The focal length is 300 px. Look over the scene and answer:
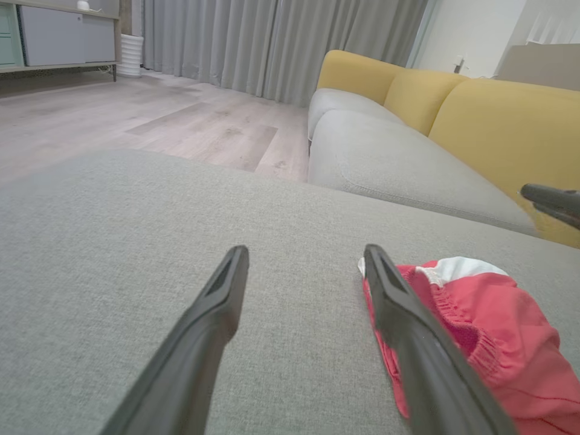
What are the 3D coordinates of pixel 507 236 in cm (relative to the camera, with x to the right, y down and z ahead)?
(36.1, 3.1, 46.5)

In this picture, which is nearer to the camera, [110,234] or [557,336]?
[557,336]

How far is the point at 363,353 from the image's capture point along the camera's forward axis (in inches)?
8.53

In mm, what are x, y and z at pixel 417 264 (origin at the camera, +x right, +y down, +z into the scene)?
(142, 53, 321)

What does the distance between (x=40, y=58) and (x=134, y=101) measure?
0.56m

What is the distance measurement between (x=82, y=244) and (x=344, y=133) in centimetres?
94.6

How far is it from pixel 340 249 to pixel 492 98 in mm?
1211

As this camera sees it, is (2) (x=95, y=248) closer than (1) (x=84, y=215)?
Yes

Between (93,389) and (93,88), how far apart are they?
273.6 centimetres

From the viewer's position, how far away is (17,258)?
0.24m

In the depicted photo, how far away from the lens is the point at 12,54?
166.9 centimetres

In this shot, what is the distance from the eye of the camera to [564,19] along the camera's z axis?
1450 mm

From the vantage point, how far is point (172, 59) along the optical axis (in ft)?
11.85

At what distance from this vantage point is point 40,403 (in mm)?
160

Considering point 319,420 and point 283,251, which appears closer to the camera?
point 319,420

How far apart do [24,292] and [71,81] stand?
2829 millimetres

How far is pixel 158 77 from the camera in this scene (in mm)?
3341

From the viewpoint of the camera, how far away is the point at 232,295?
83 mm

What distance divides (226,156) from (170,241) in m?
1.40

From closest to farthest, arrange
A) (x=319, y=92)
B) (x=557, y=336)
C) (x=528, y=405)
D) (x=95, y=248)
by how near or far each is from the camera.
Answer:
(x=528, y=405) → (x=557, y=336) → (x=95, y=248) → (x=319, y=92)

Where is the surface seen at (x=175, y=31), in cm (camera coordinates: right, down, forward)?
(-131.1, -213.7, 347.8)

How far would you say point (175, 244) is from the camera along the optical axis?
0.28 m

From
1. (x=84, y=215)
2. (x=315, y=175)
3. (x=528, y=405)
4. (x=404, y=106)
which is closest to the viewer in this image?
(x=528, y=405)
